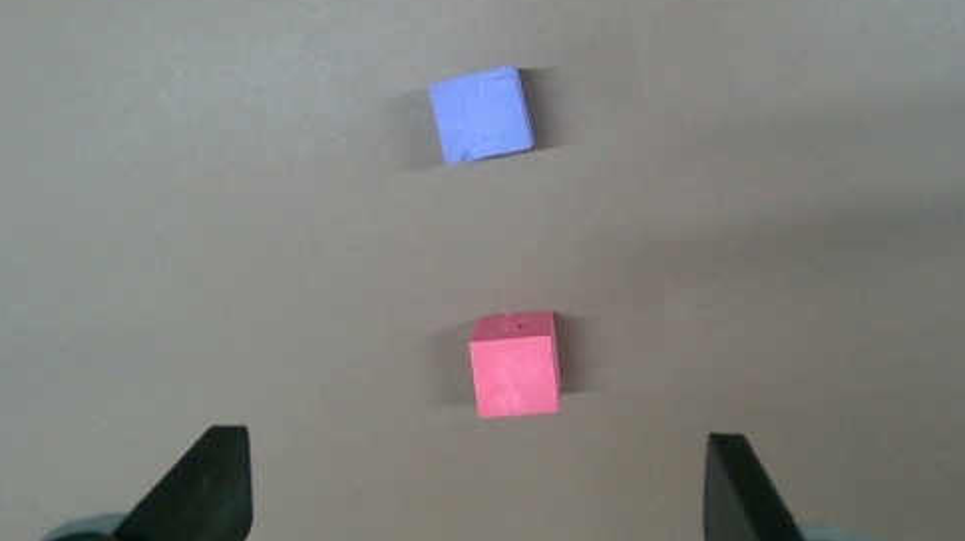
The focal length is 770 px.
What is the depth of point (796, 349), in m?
0.61
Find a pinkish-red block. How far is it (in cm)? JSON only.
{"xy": [514, 347], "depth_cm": 56.4}
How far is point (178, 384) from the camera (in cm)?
64.4
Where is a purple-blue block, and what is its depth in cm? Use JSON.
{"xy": [478, 108], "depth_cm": 54.0}
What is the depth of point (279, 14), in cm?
59.9
